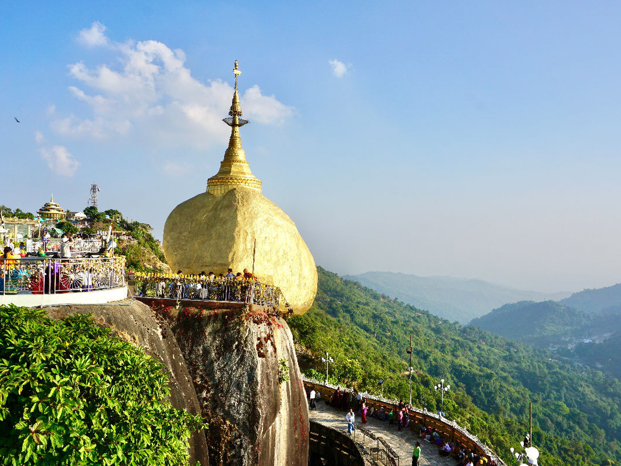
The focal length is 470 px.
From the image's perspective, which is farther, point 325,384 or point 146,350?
point 325,384

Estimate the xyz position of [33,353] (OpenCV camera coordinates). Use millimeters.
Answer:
(-4040, 1752, 6905)

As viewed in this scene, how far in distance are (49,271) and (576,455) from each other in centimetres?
6976

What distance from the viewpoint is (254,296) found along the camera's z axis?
1682 centimetres

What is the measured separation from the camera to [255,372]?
15027 mm

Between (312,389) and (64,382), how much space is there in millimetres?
23008

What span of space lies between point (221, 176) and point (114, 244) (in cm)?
824

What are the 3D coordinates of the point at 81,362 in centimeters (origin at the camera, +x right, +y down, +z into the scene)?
(-351, 198, 726)

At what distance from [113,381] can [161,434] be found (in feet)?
3.92

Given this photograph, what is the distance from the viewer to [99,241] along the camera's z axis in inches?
1170

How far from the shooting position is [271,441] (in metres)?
15.1

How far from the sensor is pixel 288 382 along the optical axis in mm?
16576

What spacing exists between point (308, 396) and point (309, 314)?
147 feet

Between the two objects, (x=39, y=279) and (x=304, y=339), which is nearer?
(x=39, y=279)

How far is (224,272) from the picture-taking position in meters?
18.4

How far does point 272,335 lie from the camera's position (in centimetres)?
1615

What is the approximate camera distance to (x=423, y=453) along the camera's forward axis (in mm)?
20213

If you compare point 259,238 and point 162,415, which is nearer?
point 162,415

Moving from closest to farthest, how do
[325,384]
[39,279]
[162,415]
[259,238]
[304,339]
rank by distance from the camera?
[162,415]
[39,279]
[259,238]
[325,384]
[304,339]

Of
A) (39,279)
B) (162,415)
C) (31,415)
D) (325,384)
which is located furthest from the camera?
(325,384)

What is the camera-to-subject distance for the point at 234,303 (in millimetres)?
16447

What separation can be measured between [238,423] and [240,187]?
10.2 metres

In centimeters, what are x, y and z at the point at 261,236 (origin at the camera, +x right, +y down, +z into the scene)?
(-197, 15, 1900)
